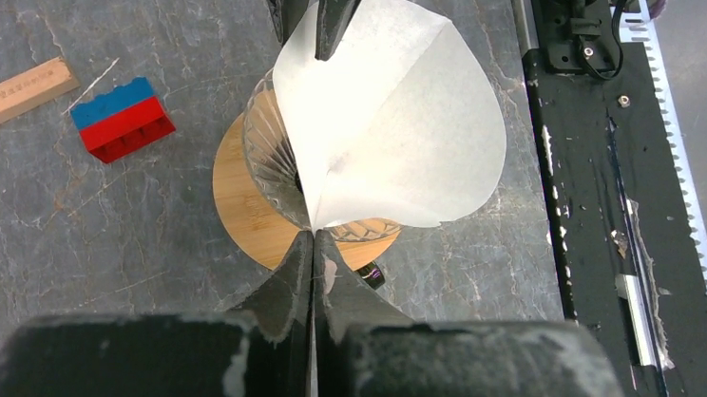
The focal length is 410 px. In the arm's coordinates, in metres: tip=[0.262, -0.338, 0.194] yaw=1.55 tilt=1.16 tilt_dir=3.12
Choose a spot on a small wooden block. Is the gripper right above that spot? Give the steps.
Small wooden block: pixel (26, 90)
Spot straight below the gripper: (316, 274)
Offset right in the picture ~ -0.238 m
Offset up in the picture ~ 0.147 m
Picture right, in the arm's axes = (cos(yaw), sin(yaw)) = (cos(1.55), sin(1.55)) = (0.021, 1.000)
Picture up, in the arm's axes = (-sin(yaw), cos(yaw)) = (-1.000, 0.021)
Move = offset right * picture right + offset up * picture up = -0.238 * (0.021, 1.000) + 0.147 * (-1.000, 0.021) = (-0.152, -0.235) m
Goal = tip + move = (0.262, -0.338) + (-0.152, -0.235) = (0.110, -0.573) m
Distance to move = sqrt((-0.152)**2 + (-0.235)**2) = 0.280 m
Lined up (within 0.02 m)? 0.280 >= 0.02, so no
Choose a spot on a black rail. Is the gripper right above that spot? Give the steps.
Black rail: pixel (613, 150)
Spot straight below the gripper: (316, 274)
Offset right in the picture ~ 0.264 m
Offset up in the picture ~ 0.107 m
Picture right, in the arm's axes = (cos(yaw), sin(yaw)) = (cos(1.55), sin(1.55)) = (0.021, 1.000)
Picture up, in the arm's axes = (-sin(yaw), cos(yaw)) = (-1.000, 0.021)
Move = offset right * picture right + offset up * picture up = 0.264 * (0.021, 1.000) + 0.107 * (-1.000, 0.021) = (-0.101, 0.266) m
Goal = tip + move = (0.262, -0.338) + (-0.101, 0.266) = (0.161, -0.072) m
Distance to move = sqrt((-0.101)**2 + 0.266**2) = 0.285 m
Lined up (within 0.02 m)? 0.285 >= 0.02, so no
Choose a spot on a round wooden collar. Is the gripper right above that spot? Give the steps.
Round wooden collar: pixel (242, 193)
Spot straight below the gripper: (316, 274)
Offset right in the picture ~ -0.043 m
Offset up in the picture ~ 0.040 m
Picture right, in the arm's axes = (cos(yaw), sin(yaw)) = (cos(1.55), sin(1.55)) = (0.021, 1.000)
Picture up, in the arm's axes = (-sin(yaw), cos(yaw)) = (-1.000, 0.021)
Move = offset right * picture right + offset up * picture up = -0.043 * (0.021, 1.000) + 0.040 * (-1.000, 0.021) = (-0.041, -0.042) m
Goal = tip + move = (0.262, -0.338) + (-0.041, -0.042) = (0.221, -0.380) m
Distance to move = sqrt((-0.041)**2 + (-0.042)**2) = 0.059 m
Lined up (within 0.02 m)? 0.059 >= 0.02, so no
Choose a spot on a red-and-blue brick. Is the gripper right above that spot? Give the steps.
Red-and-blue brick: pixel (122, 120)
Spot straight below the gripper: (316, 274)
Offset right in the picture ~ -0.149 m
Offset up in the picture ~ 0.115 m
Picture right, in the arm's axes = (cos(yaw), sin(yaw)) = (cos(1.55), sin(1.55)) = (0.021, 1.000)
Picture up, in the arm's axes = (-sin(yaw), cos(yaw)) = (-1.000, 0.021)
Move = offset right * picture right + offset up * picture up = -0.149 * (0.021, 1.000) + 0.115 * (-1.000, 0.021) = (-0.118, -0.147) m
Goal = tip + move = (0.262, -0.338) + (-0.118, -0.147) = (0.144, -0.485) m
Distance to move = sqrt((-0.118)**2 + (-0.147)**2) = 0.189 m
Lined up (within 0.02 m)? 0.189 >= 0.02, so no
